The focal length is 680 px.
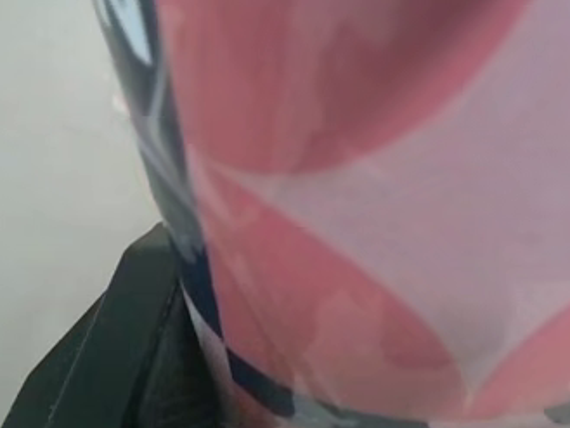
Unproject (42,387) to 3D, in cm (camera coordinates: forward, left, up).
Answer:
(6.5, 2.2, -1.6)

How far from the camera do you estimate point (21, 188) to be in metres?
0.126

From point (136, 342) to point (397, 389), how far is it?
0.025 m

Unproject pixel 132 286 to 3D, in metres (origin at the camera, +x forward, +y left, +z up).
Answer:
(0.070, 0.015, -0.007)

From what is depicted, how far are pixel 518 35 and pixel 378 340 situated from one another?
0.026 meters

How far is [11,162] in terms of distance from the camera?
0.127 m

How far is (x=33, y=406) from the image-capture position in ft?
0.209

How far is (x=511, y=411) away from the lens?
57 millimetres

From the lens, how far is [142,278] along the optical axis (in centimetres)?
7.1

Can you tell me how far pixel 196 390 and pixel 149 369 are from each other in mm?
11

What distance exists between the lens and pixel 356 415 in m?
0.059

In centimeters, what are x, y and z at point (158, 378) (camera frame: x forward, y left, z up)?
(6.4, 1.1, -1.5)

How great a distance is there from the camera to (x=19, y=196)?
12.6cm

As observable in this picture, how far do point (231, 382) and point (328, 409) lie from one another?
0.038 ft

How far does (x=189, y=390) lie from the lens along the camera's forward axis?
71 mm

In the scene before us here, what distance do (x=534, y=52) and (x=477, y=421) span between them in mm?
31

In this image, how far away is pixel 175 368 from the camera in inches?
2.67
